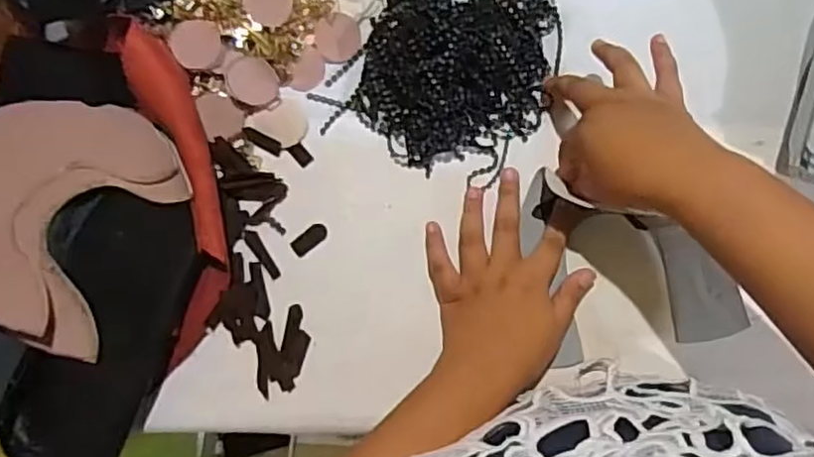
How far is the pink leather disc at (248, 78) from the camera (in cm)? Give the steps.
Opposite edges: (224, 82), (280, 82)
Actual size ~ 4.0 cm
Size in pixels = 280 - 224 = 56 px
Focal length ~ 660 px
Distance = focal length * actual size / size in pixels = 660 * 4.0 / 56 = 47.1 cm
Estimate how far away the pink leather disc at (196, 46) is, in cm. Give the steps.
Opposite edges: (168, 44), (223, 44)
Actual size ~ 4.0 cm
Size in pixels = 223 - 168 = 55 px
Distance = focal length * actual size / size in pixels = 660 * 4.0 / 55 = 48.0 cm
